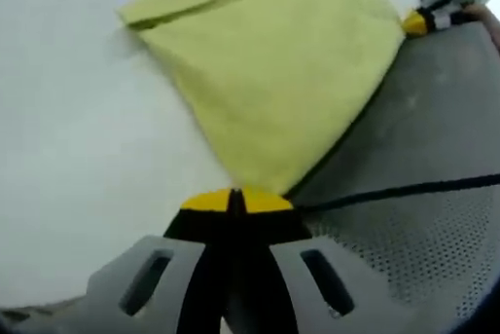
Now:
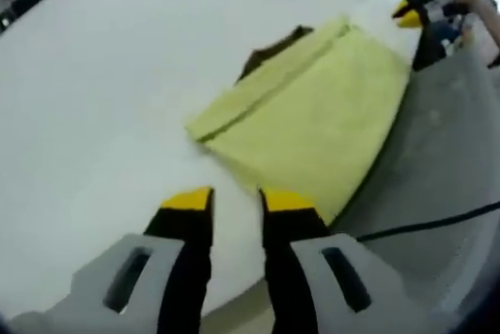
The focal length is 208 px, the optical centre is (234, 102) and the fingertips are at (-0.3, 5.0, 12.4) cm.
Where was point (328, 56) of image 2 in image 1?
out of view
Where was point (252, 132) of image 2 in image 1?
[205, 26]
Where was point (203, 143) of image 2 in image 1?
[138, 32]
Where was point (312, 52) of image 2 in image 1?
out of view
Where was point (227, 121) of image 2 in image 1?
[176, 9]
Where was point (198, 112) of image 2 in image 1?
out of view
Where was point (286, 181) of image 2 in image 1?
[243, 102]
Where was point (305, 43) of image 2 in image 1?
out of view
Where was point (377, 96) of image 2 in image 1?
[369, 41]
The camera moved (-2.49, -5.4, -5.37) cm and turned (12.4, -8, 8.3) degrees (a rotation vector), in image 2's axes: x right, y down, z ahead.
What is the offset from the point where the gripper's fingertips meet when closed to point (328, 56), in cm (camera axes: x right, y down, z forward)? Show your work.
Match in image 1: out of view, so can't triangulate
Depth by eye ≈ 29.3 cm
Right of the camera ≈ 14.6 cm
Down from the camera ≈ -7.1 cm
From the fingertips = (right, down, depth) − fingertips = (14.6, -7.1, 29.3) − (-0.3, 5.0, 12.4) = (14.9, -12.1, 16.9) cm
Is that point where the fingertips would close? no
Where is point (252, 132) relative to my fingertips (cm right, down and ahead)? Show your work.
Match in image 1: (205, 26)
Lens distortion: small
With the camera's turn undone = (205, 26) rotated by (-12.4, 8, -8.3) degrees = (228, 77)
Shift in y = 77 − 132 = -55 px
Pixels from centre = 77 − 102 = -25 px
Depth = (focal length × move down − pixels from centre × move ahead) / shift = (208 × (-5.4) − (-25) × (-5.37)) / (-55) = (-1123.2 − 134.25) / (-55) = -1257.45 / (-55) = 22.9 cm
Right of the camera = (x − centre x) × depth / focal length = (252 − 234) × 22.9 / 208 = 2.0 cm
Down from the camera = (y − centre y) × depth / focal length = (132 − 102) × 22.9 / 208 = 3.3 cm
From the fingertips = (right, down, depth) − fingertips = (2.0, 3.3, 22.9) − (-0.3, 5.0, 12.4) = (2.3, -1.7, 10.5) cm
Is that point where the fingertips would close? no
